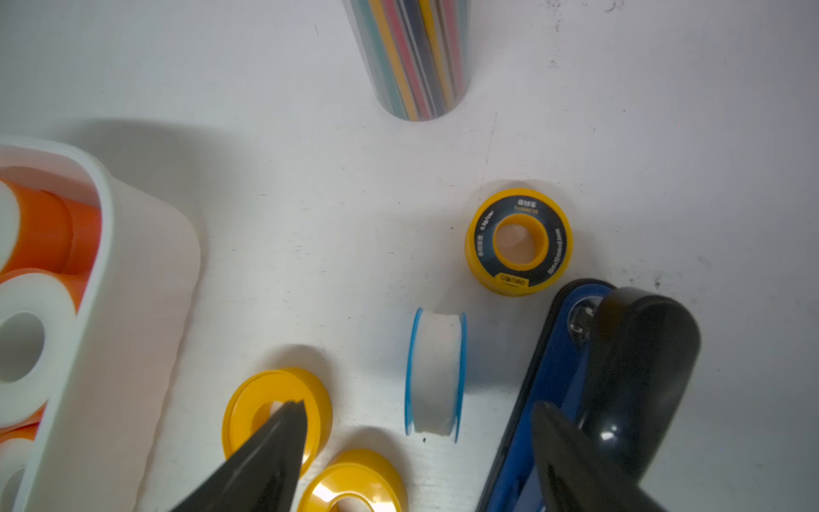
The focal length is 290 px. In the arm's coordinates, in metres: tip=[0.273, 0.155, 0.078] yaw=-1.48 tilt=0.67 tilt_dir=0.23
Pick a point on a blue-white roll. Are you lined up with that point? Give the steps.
Blue-white roll: pixel (436, 373)
Going straight down, the gripper lands at: (419, 400)
Offset right in the image ≈ 0.007 m
Offset up in the image ≈ 0.010 m
Image right, in the arm's axes = (cos(yaw), sin(yaw)) = (cos(-1.48), sin(-1.48)) = (0.091, -0.996)
Image up, in the arm's axes = (-sin(yaw), cos(yaw)) = (0.996, 0.091)
Move = offset right * image right + offset up * image up = 0.007 * (0.091, -0.996) + 0.010 * (0.996, 0.091) = (0.011, -0.006) m
Goal = tip + move = (0.273, 0.155) + (0.011, -0.006) = (0.284, 0.149) m
Distance to move = sqrt(0.011^2 + (-0.006)^2) = 0.013 m
Lined up (within 0.02 m)? 0.013 < 0.02, so yes
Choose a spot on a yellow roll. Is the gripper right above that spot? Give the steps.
Yellow roll: pixel (248, 412)
Going straight down, the gripper lands at: (419, 400)
Offset right in the image ≈ -0.097 m
Offset up in the image ≈ -0.017 m
Image right, in the arm's axes = (cos(yaw), sin(yaw)) = (cos(-1.48), sin(-1.48)) = (0.091, -0.996)
Image up, in the arm's axes = (-sin(yaw), cos(yaw)) = (0.996, 0.091)
Move = offset right * image right + offset up * image up = -0.097 * (0.091, -0.996) + (-0.017) * (0.996, 0.091) = (-0.026, 0.095) m
Goal = tip + move = (0.273, 0.155) + (-0.026, 0.095) = (0.247, 0.250) m
Distance to move = sqrt((-0.026)^2 + 0.095^2) = 0.098 m
Lined up (within 0.02 m)? 0.098 >= 0.02, so no
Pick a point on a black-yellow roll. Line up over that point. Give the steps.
Black-yellow roll: pixel (518, 241)
Going straight down, the gripper lands at: (419, 400)
Offset right in the image ≈ 0.055 m
Offset up in the image ≈ 0.071 m
Image right, in the arm's axes = (cos(yaw), sin(yaw)) = (cos(-1.48), sin(-1.48)) = (0.091, -0.996)
Image up, in the arm's axes = (-sin(yaw), cos(yaw)) = (0.996, 0.091)
Move = offset right * image right + offset up * image up = 0.055 * (0.091, -0.996) + 0.071 * (0.996, 0.091) = (0.076, -0.048) m
Goal = tip + move = (0.273, 0.155) + (0.076, -0.048) = (0.349, 0.107) m
Distance to move = sqrt(0.076^2 + (-0.048)^2) = 0.090 m
Lined up to begin with (within 0.02 m)? 0.090 >= 0.02, so no
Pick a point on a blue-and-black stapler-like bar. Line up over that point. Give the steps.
Blue-and-black stapler-like bar: pixel (522, 443)
Going straight down, the gripper lands at: (419, 400)
Offset right in the image ≈ 0.049 m
Offset up in the image ≈ -0.029 m
Image right, in the arm's axes = (cos(yaw), sin(yaw)) = (cos(-1.48), sin(-1.48)) = (0.091, -0.996)
Image up, in the arm's axes = (-sin(yaw), cos(yaw)) = (0.996, 0.091)
Move = offset right * image right + offset up * image up = 0.049 * (0.091, -0.996) + (-0.029) * (0.996, 0.091) = (-0.024, -0.051) m
Goal = tip + move = (0.273, 0.155) + (-0.024, -0.051) = (0.249, 0.104) m
Distance to move = sqrt((-0.024)^2 + (-0.051)^2) = 0.056 m
Lined up to begin with (within 0.02 m)? 0.056 >= 0.02, so no
